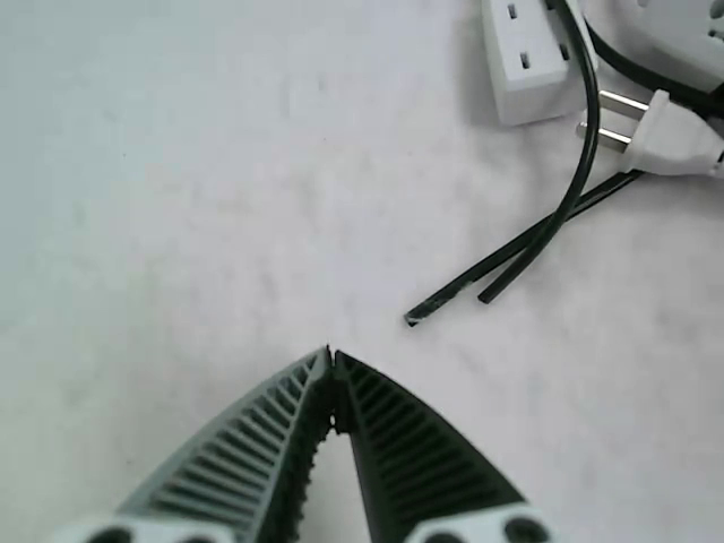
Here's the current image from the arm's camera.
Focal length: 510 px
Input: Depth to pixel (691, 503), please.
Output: ~12.0 centimetres.
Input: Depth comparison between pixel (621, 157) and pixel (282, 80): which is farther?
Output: Pixel (282, 80).
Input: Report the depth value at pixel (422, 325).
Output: ~14.5 centimetres.
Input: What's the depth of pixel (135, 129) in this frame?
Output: ~18.8 centimetres.
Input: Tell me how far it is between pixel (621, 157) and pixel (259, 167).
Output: ~10.8 centimetres.
